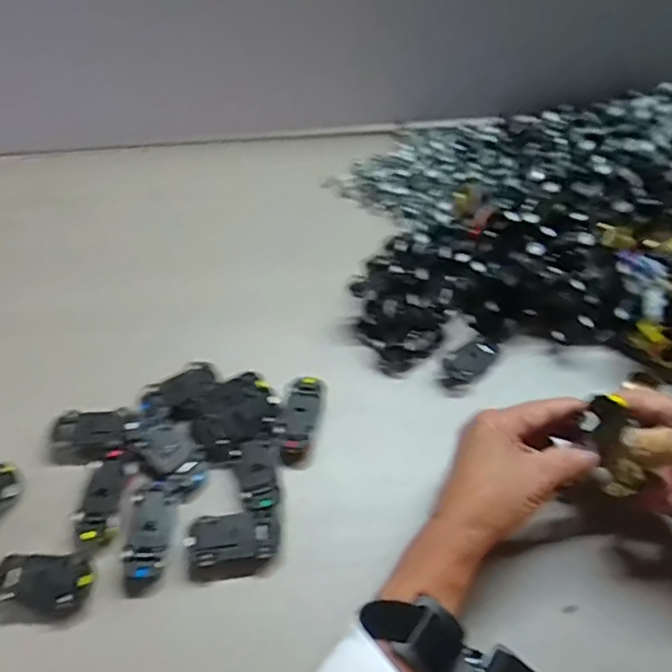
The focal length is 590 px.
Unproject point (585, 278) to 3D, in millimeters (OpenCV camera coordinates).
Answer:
(223, -52, 532)

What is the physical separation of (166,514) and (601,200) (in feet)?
1.715

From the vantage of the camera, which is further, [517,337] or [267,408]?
[517,337]

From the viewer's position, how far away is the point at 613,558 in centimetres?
40.8

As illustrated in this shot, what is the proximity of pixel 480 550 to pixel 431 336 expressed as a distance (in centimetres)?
19.7

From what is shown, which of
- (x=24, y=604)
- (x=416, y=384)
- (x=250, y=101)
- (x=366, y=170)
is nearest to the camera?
(x=24, y=604)

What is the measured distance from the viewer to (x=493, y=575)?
1.368 ft

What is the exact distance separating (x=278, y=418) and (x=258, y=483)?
0.181 feet

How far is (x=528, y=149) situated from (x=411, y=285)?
0.986ft

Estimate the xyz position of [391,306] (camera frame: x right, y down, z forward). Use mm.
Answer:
(47, -25, 502)

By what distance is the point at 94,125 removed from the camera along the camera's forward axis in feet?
2.613

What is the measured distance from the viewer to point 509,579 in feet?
1.357

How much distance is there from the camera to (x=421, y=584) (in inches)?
13.40

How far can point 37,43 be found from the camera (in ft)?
2.397

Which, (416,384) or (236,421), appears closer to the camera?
(236,421)

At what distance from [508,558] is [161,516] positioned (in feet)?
0.800

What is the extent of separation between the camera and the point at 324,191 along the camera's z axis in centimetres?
67.3

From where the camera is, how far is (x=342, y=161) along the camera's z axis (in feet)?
2.257

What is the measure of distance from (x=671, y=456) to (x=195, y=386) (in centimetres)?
34.3

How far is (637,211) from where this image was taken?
2.084 feet

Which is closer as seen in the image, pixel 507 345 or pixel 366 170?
pixel 507 345

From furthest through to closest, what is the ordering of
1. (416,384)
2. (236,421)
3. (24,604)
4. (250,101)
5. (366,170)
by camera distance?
(250,101) > (366,170) > (416,384) > (236,421) > (24,604)

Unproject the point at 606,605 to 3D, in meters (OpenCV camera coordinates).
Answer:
(0.183, 0.182, 0.401)
